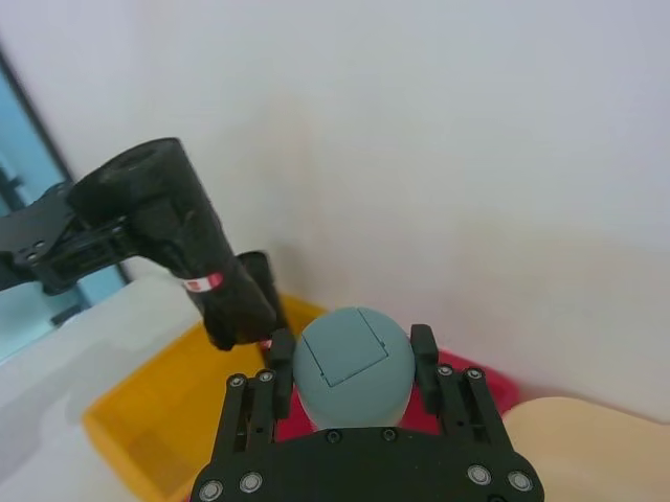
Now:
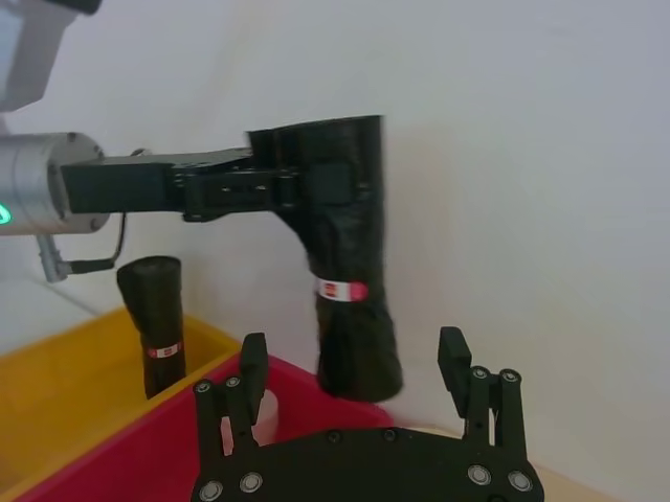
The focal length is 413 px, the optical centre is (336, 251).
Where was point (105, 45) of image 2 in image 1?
[141, 53]
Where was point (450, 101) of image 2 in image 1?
[527, 21]
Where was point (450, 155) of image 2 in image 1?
[538, 91]
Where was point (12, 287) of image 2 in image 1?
[142, 288]
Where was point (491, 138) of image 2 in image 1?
[594, 57]
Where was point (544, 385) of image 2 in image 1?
out of view
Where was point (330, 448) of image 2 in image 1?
on the gripper
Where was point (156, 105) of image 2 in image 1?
[203, 102]
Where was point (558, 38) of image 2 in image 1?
out of view
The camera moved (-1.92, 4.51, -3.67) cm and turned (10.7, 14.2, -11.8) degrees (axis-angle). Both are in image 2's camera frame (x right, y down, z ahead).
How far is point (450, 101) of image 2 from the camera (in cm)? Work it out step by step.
In image 1: (527, 21)
Lens distortion: small
Corrected for the turn = (527, 21) rotated by (-10.7, -14.2, 11.8) degrees = (434, 154)
Shift in y = 154 − 101 = 53 px
Pixels from centre = 154 − 251 = -97 px
Depth = (focal length × move down − pixels from centre × move ahead) / shift = (413 × 4.51 − (-97) × (-3.67)) / 53 = (1862.63 − 355.99) / 53 = 1506.64 / 53 = 28.4 cm
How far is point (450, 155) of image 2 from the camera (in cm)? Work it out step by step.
In image 1: (538, 91)
Lens distortion: small
Corrected for the turn = (538, 91) rotated by (-10.7, -14.2, 11.8) degrees = (434, 213)
Shift in y = 213 − 155 = 58 px
Pixels from centre = 213 − 251 = -38 px
Depth = (focal length × move down − pixels from centre × move ahead) / shift = (413 × 4.51 − (-38) × (-3.67)) / 58 = (1862.63 − 139.46) / 58 = 1723.17 / 58 = 29.7 cm
